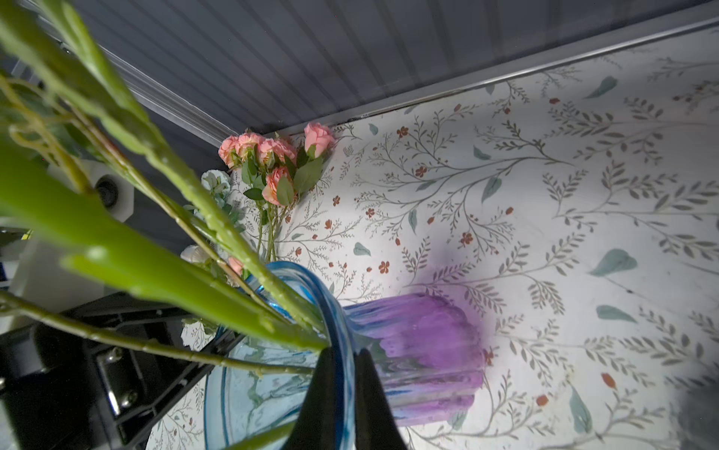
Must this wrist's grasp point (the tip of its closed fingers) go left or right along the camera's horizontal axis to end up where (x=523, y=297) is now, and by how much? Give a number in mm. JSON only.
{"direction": "right", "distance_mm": 173}

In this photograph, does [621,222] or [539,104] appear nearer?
[621,222]

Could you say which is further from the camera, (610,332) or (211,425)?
(610,332)

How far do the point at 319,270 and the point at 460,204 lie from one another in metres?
0.228

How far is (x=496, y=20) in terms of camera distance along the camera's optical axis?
298 mm

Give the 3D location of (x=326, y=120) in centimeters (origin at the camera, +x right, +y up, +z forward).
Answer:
(-4.1, 19.2, 52.4)

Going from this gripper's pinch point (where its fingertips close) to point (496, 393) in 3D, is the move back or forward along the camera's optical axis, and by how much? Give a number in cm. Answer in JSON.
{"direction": "forward", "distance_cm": 14.0}

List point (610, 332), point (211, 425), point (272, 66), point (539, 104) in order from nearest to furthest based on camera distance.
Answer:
point (211, 425)
point (610, 332)
point (539, 104)
point (272, 66)

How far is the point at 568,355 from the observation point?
0.214 metres

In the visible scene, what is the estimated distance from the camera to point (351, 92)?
0.464m

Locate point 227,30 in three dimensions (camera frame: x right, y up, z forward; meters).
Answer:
(-0.185, 0.277, 0.395)

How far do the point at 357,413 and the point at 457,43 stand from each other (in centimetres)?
40.5

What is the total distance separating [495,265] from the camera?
0.867 feet

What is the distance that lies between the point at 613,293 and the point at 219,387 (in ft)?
1.006

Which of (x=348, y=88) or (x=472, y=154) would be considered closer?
(x=472, y=154)

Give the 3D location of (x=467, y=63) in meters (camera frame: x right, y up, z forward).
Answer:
(0.173, 0.207, 0.357)

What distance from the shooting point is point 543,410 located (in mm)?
214

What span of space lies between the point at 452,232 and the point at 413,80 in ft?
0.819

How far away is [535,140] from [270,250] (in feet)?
1.410

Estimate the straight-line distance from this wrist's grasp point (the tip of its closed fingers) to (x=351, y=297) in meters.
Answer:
0.266

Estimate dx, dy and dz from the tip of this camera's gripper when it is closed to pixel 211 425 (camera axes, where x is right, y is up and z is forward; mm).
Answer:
(-77, -61, 51)

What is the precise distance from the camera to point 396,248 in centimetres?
33.6

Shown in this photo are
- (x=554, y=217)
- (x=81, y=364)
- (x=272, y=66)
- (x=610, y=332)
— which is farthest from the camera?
(x=272, y=66)

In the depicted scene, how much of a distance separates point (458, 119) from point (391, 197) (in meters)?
0.131

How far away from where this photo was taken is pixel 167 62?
1.624 ft

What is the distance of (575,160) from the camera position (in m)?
0.250

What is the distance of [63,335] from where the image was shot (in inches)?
4.22
